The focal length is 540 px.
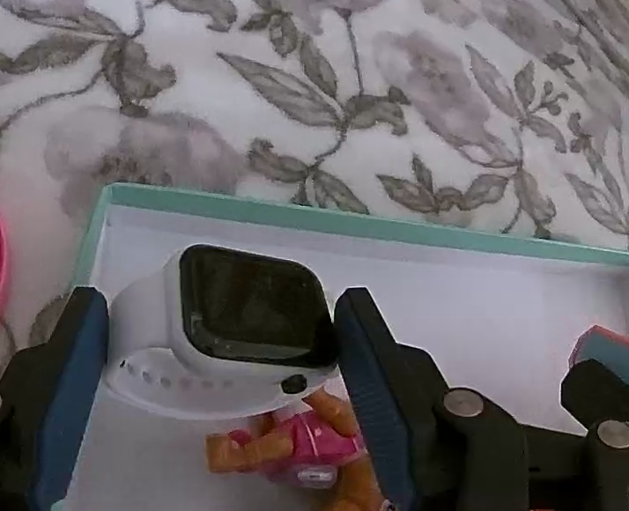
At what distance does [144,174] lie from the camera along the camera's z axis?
199 mm

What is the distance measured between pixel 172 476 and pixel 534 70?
313mm

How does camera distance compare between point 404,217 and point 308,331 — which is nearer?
point 308,331

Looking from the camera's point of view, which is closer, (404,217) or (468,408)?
(468,408)

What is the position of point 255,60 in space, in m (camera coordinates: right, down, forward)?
(-0.026, -0.091, 0.240)

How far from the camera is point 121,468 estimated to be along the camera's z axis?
6.39 inches

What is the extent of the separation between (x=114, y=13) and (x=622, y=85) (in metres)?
0.392

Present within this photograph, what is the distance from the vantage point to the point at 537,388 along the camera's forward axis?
241 mm

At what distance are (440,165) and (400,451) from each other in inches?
8.06

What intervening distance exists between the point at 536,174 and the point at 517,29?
123 millimetres

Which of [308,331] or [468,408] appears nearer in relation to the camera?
[468,408]

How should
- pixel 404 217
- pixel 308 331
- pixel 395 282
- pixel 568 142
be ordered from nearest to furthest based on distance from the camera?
pixel 308 331
pixel 395 282
pixel 404 217
pixel 568 142

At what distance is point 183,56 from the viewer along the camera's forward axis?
0.734 ft

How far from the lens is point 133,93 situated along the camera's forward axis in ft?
0.682

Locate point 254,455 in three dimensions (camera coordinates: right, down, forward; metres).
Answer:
(-0.017, 0.063, 0.161)

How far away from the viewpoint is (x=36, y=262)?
172mm

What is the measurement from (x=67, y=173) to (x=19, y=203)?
2.2 centimetres

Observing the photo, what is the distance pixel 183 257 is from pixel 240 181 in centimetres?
10.2

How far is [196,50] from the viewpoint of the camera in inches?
8.97

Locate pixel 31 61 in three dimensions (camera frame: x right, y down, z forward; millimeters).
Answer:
(-117, -79, 193)

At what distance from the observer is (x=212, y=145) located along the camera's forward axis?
0.707 ft

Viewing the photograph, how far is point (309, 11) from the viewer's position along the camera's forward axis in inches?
10.43

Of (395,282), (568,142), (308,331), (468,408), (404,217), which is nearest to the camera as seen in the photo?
(468,408)
